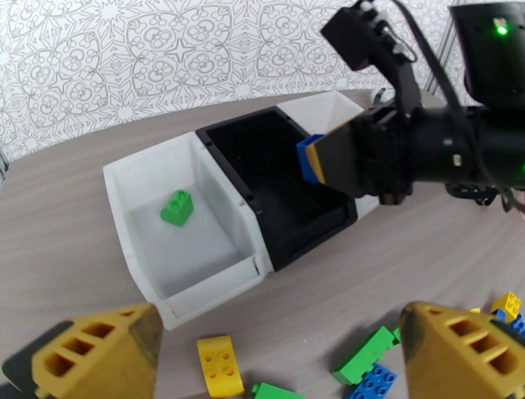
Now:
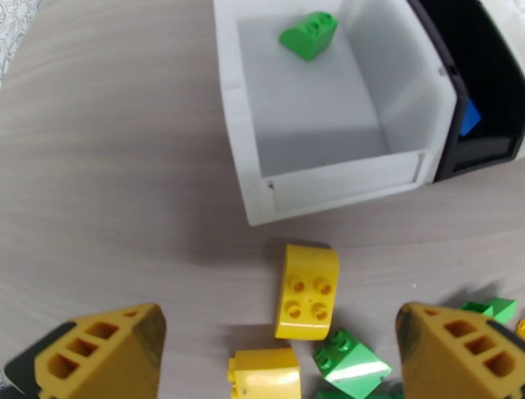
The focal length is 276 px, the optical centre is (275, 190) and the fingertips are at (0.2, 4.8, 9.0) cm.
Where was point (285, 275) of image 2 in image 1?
[199, 356]
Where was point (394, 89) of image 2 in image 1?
[230, 224]
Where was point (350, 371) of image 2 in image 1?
out of view
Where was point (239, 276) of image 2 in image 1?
[176, 366]
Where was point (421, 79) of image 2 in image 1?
[234, 212]
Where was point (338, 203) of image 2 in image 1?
[211, 304]
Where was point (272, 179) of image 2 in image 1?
[167, 300]
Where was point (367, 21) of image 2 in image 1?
[206, 186]
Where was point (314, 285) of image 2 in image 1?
[218, 356]
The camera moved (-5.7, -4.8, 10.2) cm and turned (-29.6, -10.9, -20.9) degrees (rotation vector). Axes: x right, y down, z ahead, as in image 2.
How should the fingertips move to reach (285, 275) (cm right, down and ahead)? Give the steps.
Match in image 1: (199, 356)
Lens distortion: too large to triangulate
Depth by eye: about 15.5 cm
Right of the camera = (x - centre x) * depth / focal length = (285 - 275) * 15.5 / 276 = 0.6 cm
Down from the camera = (y - centre y) * depth / focal length = (275 - 190) * 15.5 / 276 = 4.8 cm
From the fingertips = (right, down, depth) - fingertips = (0.6, 4.8, 15.5) - (0.2, 4.8, 9.0) = (0.4, 0.0, 6.5) cm
Between the fingers? no
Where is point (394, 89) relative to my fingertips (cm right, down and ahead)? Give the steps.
Match in image 1: (230, 224)
Lens distortion: too large to triangulate
Depth by eye: about 16.4 cm
Right of the camera: about 8.0 cm
Down from the camera: about -6.9 cm
From the fingertips = (right, down, depth) - fingertips = (8.0, -6.9, 16.4) - (0.2, 4.8, 9.0) = (7.8, -11.7, 7.4) cm
Between the fingers? no
